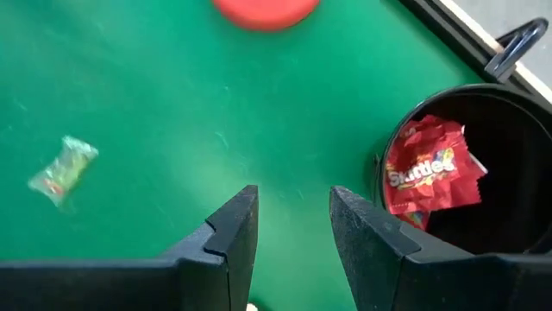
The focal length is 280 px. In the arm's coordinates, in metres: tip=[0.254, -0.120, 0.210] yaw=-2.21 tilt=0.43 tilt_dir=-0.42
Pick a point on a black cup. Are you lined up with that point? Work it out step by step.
Black cup: pixel (509, 212)
Going straight down, the gripper lands at: (304, 182)
Gap right in the image: about 0.180 m
Gap up in the image: about -0.024 m
Image right, in the arm's axes = (cos(yaw), sin(yaw)) = (cos(-2.21), sin(-2.21)) = (-0.597, -0.803)
Image up, in the arm's axes = (-sin(yaw), cos(yaw)) = (0.803, -0.597)
Move = gap right * image right + gap up * image up = 0.180 * (-0.597, -0.803) + (-0.024) * (0.803, -0.597) = (-0.127, -0.130) m
New position = tip + move = (0.254, -0.120) + (-0.127, -0.130) = (0.127, -0.250) m
Distance to move = sqrt((-0.127)^2 + (-0.130)^2) = 0.182 m
Lined up (within 0.02 m)? 0.182 >= 0.02, so no
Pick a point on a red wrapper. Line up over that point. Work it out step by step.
Red wrapper: pixel (429, 168)
Going straight down, the gripper lands at: (304, 182)
Gap right in the image: about 0.111 m
Gap up in the image: about 0.014 m
Image right, in the arm's axes = (cos(yaw), sin(yaw)) = (cos(-2.21), sin(-2.21)) = (-0.597, -0.803)
Image up, in the arm's axes = (-sin(yaw), cos(yaw)) = (0.803, -0.597)
Move = gap right * image right + gap up * image up = 0.111 * (-0.597, -0.803) + 0.014 * (0.803, -0.597) = (-0.055, -0.097) m
New position = tip + move = (0.254, -0.120) + (-0.055, -0.097) = (0.199, -0.217) m
Distance to move = sqrt((-0.055)^2 + (-0.097)^2) = 0.112 m
Already lined up (within 0.02 m)? 0.112 >= 0.02, so no
